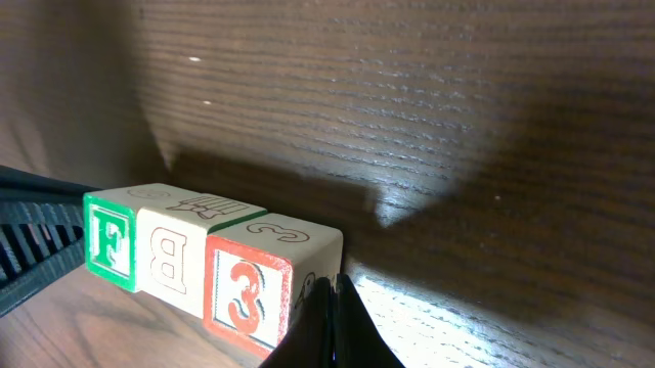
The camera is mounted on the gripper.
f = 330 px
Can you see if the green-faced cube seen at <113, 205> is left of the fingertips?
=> Yep
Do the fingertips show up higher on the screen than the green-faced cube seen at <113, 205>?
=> Nope
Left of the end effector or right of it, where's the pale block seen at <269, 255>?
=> left
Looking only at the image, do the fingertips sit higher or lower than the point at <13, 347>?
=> Higher
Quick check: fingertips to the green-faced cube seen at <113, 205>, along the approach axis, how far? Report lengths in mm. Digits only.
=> 27
